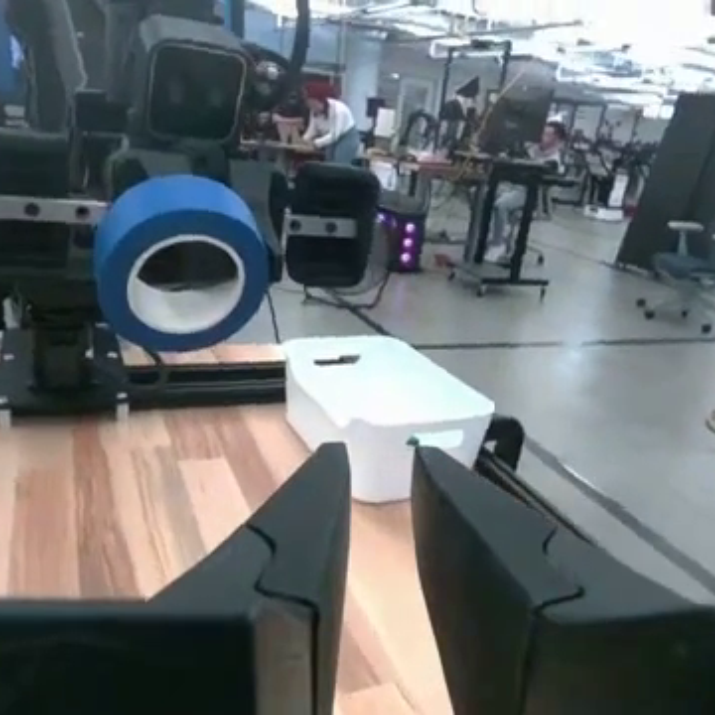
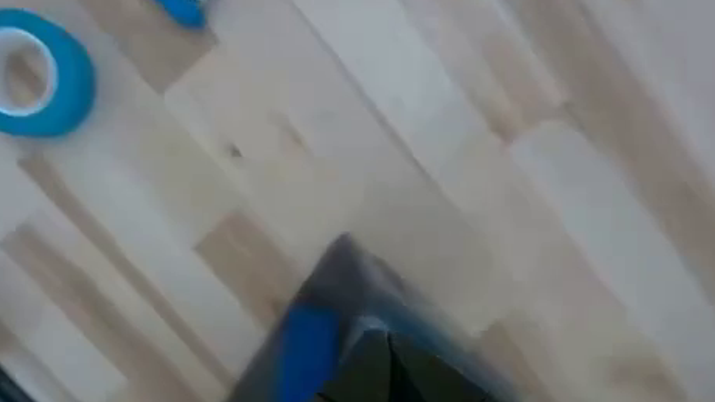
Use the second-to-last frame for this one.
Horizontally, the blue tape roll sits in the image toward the left.
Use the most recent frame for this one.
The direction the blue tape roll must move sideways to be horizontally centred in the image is right.
